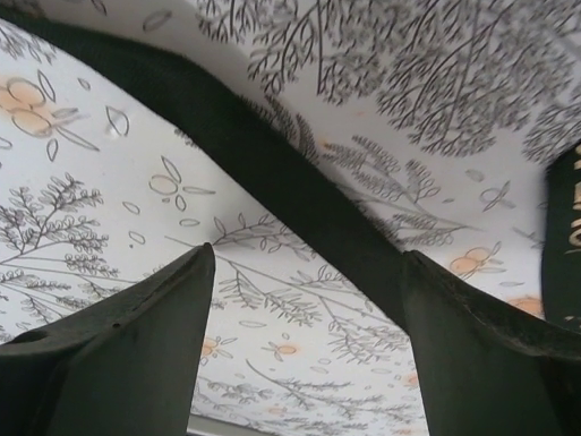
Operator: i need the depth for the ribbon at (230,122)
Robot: 114 millimetres.
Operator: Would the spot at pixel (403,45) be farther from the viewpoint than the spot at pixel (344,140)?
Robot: No.
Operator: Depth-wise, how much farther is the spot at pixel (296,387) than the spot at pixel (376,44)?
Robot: 157 millimetres.
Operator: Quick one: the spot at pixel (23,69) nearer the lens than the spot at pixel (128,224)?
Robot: Yes.
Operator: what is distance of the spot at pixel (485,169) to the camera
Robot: 123 millimetres.
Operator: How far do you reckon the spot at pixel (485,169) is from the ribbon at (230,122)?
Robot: 72 millimetres.
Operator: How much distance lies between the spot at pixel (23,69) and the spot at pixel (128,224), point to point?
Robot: 58 millimetres.
